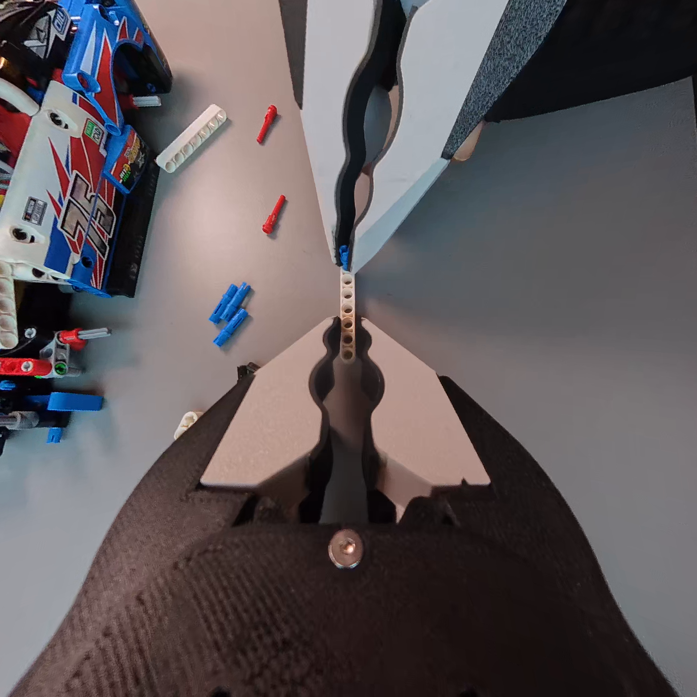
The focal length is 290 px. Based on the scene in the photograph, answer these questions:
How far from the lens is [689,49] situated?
0.164 m

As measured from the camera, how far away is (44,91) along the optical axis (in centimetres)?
14.5

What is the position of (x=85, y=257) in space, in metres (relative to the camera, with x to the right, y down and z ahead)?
(-0.138, -0.048, 0.153)

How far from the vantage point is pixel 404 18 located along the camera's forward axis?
0.355 ft

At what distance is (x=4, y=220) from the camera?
5.03 inches

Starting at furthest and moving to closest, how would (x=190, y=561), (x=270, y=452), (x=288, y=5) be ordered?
(x=288, y=5) > (x=270, y=452) > (x=190, y=561)

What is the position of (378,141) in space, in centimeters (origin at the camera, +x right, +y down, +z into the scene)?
(1.6, -11.0, 15.5)

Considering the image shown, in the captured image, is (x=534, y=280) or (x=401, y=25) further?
(x=534, y=280)

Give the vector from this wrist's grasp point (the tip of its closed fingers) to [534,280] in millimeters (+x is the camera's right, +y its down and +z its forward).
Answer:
(99, -22, 3)

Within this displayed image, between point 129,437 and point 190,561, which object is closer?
point 190,561

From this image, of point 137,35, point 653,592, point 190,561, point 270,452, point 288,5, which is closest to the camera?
point 190,561

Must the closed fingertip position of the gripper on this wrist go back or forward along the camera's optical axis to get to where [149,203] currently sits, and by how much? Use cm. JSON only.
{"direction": "forward", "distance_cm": 2.9}

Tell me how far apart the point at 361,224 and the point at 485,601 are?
12.6 cm

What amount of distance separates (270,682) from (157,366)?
157 mm

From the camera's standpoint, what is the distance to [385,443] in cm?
7.3

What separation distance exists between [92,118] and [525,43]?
0.204m

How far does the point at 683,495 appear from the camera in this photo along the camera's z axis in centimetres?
12.8

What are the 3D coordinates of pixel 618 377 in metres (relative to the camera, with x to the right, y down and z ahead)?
(0.131, 0.014, 0.141)

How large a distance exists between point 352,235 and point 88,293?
16.1 cm

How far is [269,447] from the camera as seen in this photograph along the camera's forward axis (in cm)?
7.2

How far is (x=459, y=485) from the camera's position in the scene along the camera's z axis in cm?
6.4

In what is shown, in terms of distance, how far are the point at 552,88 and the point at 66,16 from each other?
0.262 m

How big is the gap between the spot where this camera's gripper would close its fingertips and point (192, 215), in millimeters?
120

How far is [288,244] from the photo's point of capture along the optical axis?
0.171 metres

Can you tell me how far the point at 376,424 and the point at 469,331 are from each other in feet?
0.317

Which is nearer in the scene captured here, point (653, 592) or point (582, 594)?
point (582, 594)

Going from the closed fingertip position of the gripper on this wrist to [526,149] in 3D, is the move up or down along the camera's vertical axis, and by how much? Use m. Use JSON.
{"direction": "up", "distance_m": 0.104}
